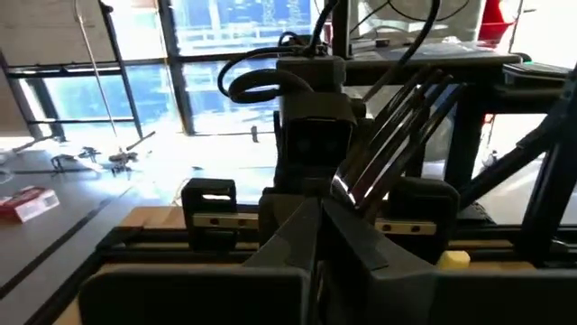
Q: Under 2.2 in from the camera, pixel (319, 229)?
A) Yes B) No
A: B
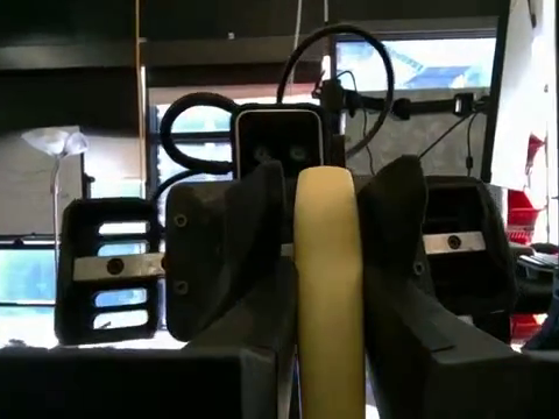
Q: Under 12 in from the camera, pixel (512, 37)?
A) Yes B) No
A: B
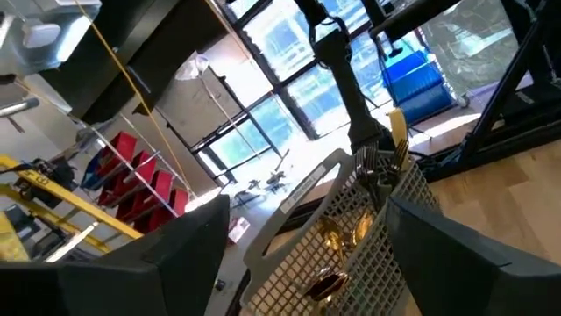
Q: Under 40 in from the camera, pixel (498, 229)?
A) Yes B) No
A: A
